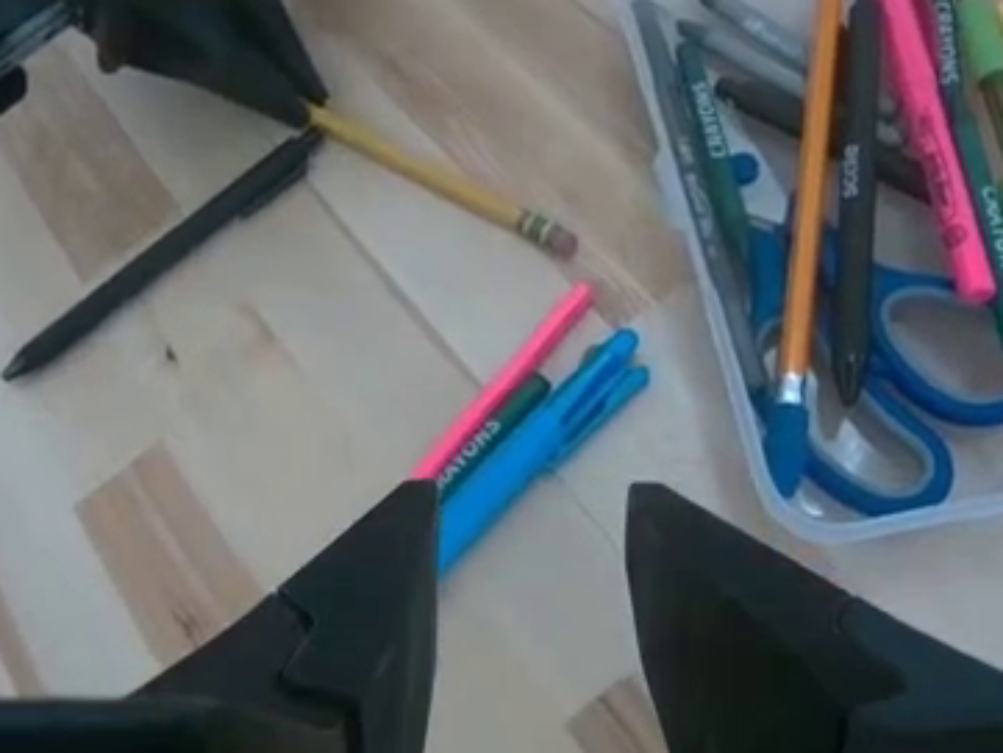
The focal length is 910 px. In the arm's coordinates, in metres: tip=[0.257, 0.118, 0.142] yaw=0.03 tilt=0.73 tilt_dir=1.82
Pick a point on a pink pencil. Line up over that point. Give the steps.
Pink pencil: pixel (570, 309)
Spot straight below the gripper: (596, 614)
Gap right in the picture ≈ -0.003 m
Gap up in the picture ≈ 0.094 m
Picture right, in the arm's axes = (cos(yaw), sin(yaw)) = (cos(0.03), sin(0.03)) = (1.000, 0.030)
Picture up, in the arm's axes = (-sin(yaw), cos(yaw)) = (-0.030, 1.000)
Move = gap right × picture right + gap up × picture up = -0.003 × (1.000, 0.030) + 0.094 × (-0.030, 1.000) = (-0.006, 0.094) m
New position = tip + move = (0.257, 0.118) + (-0.006, 0.094) = (0.251, 0.212) m
Distance to move = √((-0.006)² + 0.094²) = 0.094 m
Already lined up (within 0.02 m)? 0.094 ≥ 0.02, so no
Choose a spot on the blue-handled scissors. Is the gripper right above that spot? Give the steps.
Blue-handled scissors: pixel (904, 395)
Spot straight below the gripper: (596, 614)
Gap right in the picture ≈ 0.090 m
Gap up in the picture ≈ 0.057 m
Picture right, in the arm's axes = (cos(yaw), sin(yaw)) = (cos(0.03), sin(0.03)) = (1.000, 0.030)
Picture up, in the arm's axes = (-sin(yaw), cos(yaw)) = (-0.030, 1.000)
Move = gap right × picture right + gap up × picture up = 0.090 × (1.000, 0.030) + 0.057 × (-0.030, 1.000) = (0.088, 0.060) m
New position = tip + move = (0.257, 0.118) + (0.088, 0.060) = (0.345, 0.178) m
Distance to move = √(0.088² + 0.060²) = 0.107 m
Lined up (within 0.02 m)? 0.107 ≥ 0.02, so no
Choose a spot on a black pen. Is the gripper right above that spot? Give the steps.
Black pen: pixel (282, 170)
Spot straight below the gripper: (596, 614)
Gap right in the picture ≈ -0.106 m
Gap up in the picture ≈ 0.160 m
Picture right, in the arm's axes = (cos(yaw), sin(yaw)) = (cos(0.03), sin(0.03)) = (1.000, 0.030)
Picture up, in the arm's axes = (-sin(yaw), cos(yaw)) = (-0.030, 1.000)
Move = gap right × picture right + gap up × picture up = -0.106 × (1.000, 0.030) + 0.160 × (-0.030, 1.000) = (-0.111, 0.157) m
New position = tip + move = (0.257, 0.118) + (-0.111, 0.157) = (0.146, 0.275) m
Distance to move = √((-0.111)² + 0.157²) = 0.192 m
Lined up (within 0.02 m)? 0.192 ≥ 0.02, so no
